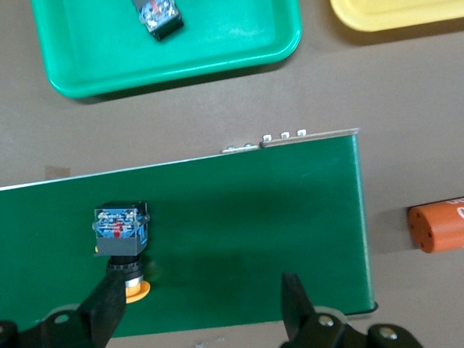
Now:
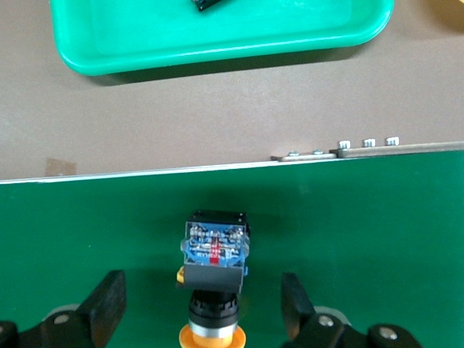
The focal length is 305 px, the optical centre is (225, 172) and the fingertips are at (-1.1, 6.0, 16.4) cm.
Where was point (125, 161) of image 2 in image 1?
[109, 163]
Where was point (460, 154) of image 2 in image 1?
[347, 139]
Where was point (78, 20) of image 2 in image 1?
[63, 55]
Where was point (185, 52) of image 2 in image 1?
[149, 74]
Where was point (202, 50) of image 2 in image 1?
[161, 73]
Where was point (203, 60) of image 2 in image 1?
[163, 80]
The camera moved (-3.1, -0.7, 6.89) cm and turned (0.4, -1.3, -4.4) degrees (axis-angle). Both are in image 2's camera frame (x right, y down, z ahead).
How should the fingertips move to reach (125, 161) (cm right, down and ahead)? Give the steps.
In image 1: (109, 163)
Lens distortion: small
Corrected for the turn = (109, 163) rotated by (-0.4, 1.3, 4.4) degrees = (118, 157)
Shift in x = 118 − 125 = -7 px, too small to triangulate
Estimated depth ≈ 26.5 cm
Right of the camera = (x − centre x) × depth / focal length = (125 − 225) × 26.5 / 305 = -8.7 cm
Down from the camera = (y − centre y) × depth / focal length = (161 − 172) × 26.5 / 305 = -1.0 cm
Offset = (right, down, depth) − fingertips = (-8.7, -1.0, 26.5) − (-1.1, 6.0, 16.4) = (-7.6, -7.0, 10.1) cm
Between the fingers? no
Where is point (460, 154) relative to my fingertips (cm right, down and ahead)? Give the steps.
In image 1: (347, 139)
Lens distortion: small
Corrected for the turn = (347, 139) rotated by (-0.4, 1.3, 4.4) degrees = (357, 151)
Shift in x = 357 − 460 = -103 px
Pixels from centre = 357 − 225 = 132 px
Depth = (focal length × move right − pixels from centre × move ahead) / shift = (305 × (-3.1) − 132 × 6.89) / (-103) = (-945.5 − 909.48) / (-103) = -1854.98 / (-103) = 18.0 cm
Right of the camera ≈ 14.0 cm
Down from the camera ≈ -1.1 cm
Offset = (right, down, depth) − fingertips = (14.0, -1.1, 18.0) − (-1.1, 6.0, 16.4) = (15.1, -7.1, 1.6) cm
Between the fingers? no
